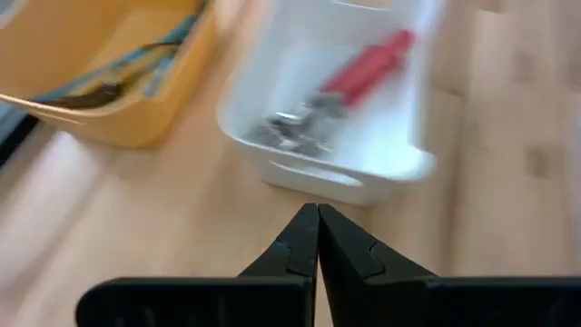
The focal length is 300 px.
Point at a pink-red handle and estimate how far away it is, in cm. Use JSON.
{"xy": [369, 68], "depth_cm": 28.1}
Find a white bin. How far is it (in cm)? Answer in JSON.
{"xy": [318, 31], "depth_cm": 31.6}
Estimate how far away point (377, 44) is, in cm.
31.1
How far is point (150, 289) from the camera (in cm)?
3.4
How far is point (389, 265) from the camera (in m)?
0.06
